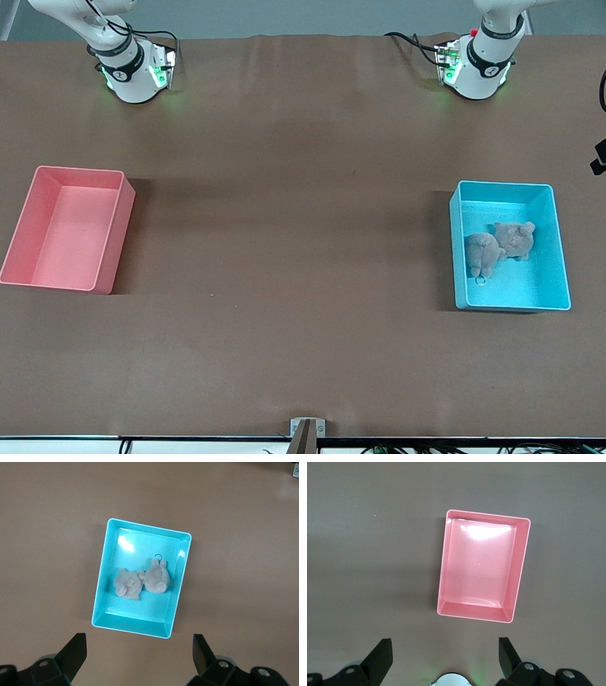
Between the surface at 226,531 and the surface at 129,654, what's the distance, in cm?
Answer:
About 55.7 cm
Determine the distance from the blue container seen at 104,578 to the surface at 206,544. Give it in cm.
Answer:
About 36.2 cm
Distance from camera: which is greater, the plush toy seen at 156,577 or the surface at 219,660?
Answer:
The plush toy seen at 156,577
